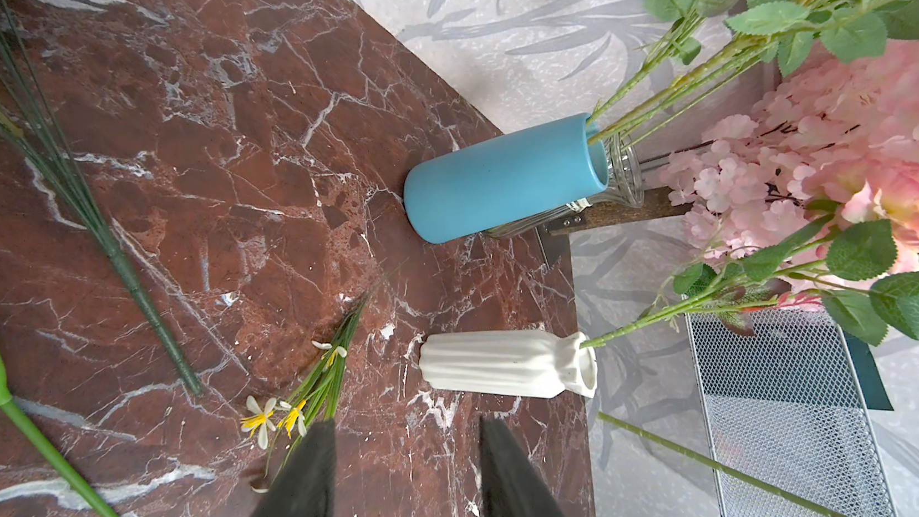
Operator: If the photo were flipped horizontally, which side would the stem located at x=20, y=420 be on, right or left?
Robot: right
Operator: Which direction should the white ribbed vase located at x=531, y=362 be nudged, left or right, to bring it sideways toward the stem located at x=20, y=420 in the picture?
Robot: left
Operator: Which fits the blank to make this false, closer to or farther from: 'the white ribbed vase located at x=531, y=362 is ___ the camera than the stem located at x=20, y=420'?
Robot: closer to
